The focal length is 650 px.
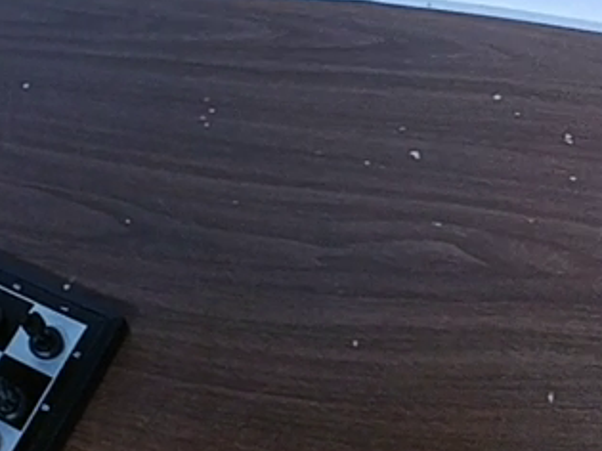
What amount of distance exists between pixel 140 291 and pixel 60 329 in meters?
0.051

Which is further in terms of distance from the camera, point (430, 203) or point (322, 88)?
point (322, 88)

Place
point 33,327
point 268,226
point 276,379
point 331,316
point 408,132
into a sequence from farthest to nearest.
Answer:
point 408,132
point 268,226
point 331,316
point 276,379
point 33,327

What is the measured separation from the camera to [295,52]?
463mm

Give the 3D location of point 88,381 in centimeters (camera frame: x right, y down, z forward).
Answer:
(-10.1, 7.7, 29.9)

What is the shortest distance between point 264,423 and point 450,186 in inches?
7.22

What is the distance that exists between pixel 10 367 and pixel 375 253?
20.5 centimetres

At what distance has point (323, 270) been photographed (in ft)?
1.169

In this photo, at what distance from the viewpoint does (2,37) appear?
1.551 ft

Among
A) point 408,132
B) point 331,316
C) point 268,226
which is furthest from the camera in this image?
point 408,132

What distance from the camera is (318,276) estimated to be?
0.354m

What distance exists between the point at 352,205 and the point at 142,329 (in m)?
0.141

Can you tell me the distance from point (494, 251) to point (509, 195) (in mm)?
44

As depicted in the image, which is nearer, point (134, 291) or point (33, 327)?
point (33, 327)

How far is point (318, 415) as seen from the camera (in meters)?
0.309

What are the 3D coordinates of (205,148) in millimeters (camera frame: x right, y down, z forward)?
(-60, -49, 406)

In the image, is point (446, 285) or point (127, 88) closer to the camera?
point (446, 285)

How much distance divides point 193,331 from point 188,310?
13 mm

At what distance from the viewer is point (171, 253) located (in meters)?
0.360

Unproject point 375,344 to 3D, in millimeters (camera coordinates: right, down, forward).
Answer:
(39, 62, 331)

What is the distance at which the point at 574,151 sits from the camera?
41.3 cm

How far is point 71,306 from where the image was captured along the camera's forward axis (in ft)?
1.050

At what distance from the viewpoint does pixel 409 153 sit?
40.8 centimetres
